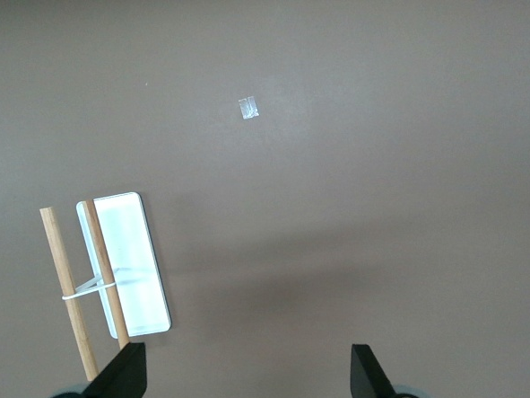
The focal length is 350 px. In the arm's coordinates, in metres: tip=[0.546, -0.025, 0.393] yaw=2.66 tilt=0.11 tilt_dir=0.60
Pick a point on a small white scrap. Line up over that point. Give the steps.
Small white scrap: at (247, 105)
Spot straight below the gripper: (278, 212)
Offset right in the image ≈ -0.044 m
Offset up in the image ≈ 0.166 m
Image right, in the arm's axes = (cos(yaw), sin(yaw)) = (cos(2.66), sin(2.66)) = (-0.886, 0.463)
Image up, in the arm's axes = (-sin(yaw), cos(yaw)) = (-0.463, -0.886)
Move = offset right × image right + offset up × image up = -0.044 × (-0.886, 0.463) + 0.166 × (-0.463, -0.886) = (-0.038, -0.167) m
Goal = tip + move = (0.546, -0.025) + (-0.038, -0.167) = (0.508, -0.192) m
Distance to move = √((-0.038)² + (-0.167)²) = 0.171 m
Lined up already (within 0.02 m)? 0.171 ≥ 0.02, so no
